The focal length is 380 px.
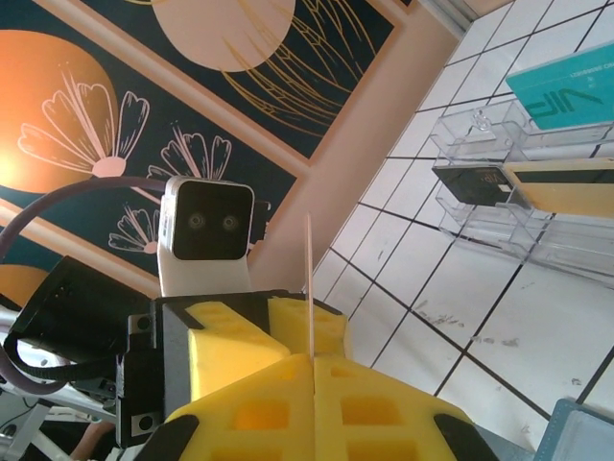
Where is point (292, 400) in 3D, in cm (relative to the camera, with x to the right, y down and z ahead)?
(-0.3, 3.0, 6.8)

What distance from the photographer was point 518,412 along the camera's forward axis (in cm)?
27.0

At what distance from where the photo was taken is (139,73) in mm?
629

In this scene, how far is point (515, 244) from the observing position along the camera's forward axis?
347 mm

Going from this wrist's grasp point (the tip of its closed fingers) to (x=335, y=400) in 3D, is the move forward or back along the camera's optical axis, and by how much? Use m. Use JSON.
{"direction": "back", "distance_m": 0.025}

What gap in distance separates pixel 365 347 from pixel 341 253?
0.744 feet

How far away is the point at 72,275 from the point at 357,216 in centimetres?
51.7

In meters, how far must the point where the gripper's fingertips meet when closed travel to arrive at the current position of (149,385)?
0.11

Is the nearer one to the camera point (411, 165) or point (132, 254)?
point (411, 165)

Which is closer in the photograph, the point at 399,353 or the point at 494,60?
the point at 399,353

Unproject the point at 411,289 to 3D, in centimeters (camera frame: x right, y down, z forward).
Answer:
(12.3, 6.5, 44.7)

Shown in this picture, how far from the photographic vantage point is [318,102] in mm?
717

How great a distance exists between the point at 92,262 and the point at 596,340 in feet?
2.30

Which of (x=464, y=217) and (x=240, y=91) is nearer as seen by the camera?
(x=464, y=217)

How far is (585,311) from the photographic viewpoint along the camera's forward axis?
0.27 m

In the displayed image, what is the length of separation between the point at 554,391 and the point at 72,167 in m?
0.71

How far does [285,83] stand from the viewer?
0.70 m

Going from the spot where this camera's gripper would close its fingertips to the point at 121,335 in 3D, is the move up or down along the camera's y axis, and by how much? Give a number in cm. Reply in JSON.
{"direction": "down", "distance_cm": 2.8}

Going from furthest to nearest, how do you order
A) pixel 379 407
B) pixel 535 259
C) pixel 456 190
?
pixel 456 190 → pixel 535 259 → pixel 379 407

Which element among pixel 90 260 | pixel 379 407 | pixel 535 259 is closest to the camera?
pixel 379 407

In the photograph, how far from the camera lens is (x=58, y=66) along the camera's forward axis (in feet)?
1.97

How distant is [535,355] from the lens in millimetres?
282

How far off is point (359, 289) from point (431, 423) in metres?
0.49

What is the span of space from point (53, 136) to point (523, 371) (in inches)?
28.13

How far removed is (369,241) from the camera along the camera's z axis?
0.60 metres

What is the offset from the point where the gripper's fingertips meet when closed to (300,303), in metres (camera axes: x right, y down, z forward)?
(-0.005, -0.002, 0.084)

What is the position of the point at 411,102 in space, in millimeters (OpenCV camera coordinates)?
(207, -262, 748)
